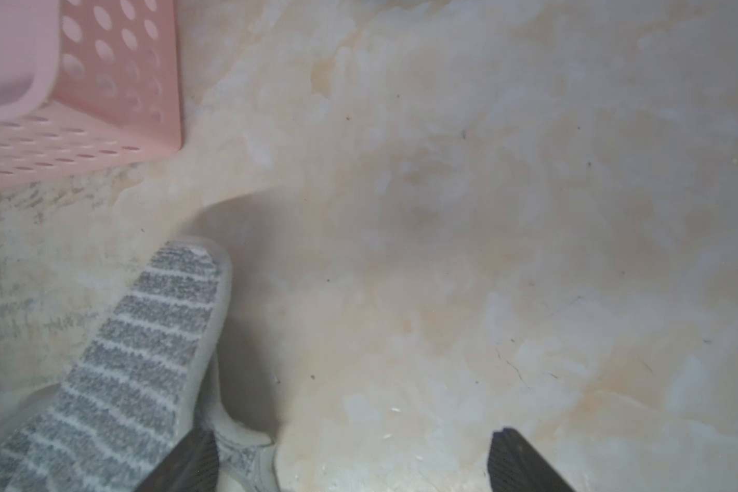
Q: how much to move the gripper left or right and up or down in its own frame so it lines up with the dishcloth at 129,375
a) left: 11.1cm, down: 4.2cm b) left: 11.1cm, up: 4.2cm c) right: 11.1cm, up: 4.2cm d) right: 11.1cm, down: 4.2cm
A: a) left: 11.1cm, down: 4.2cm
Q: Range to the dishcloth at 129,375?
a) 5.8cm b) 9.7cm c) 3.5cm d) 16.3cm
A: d) 16.3cm
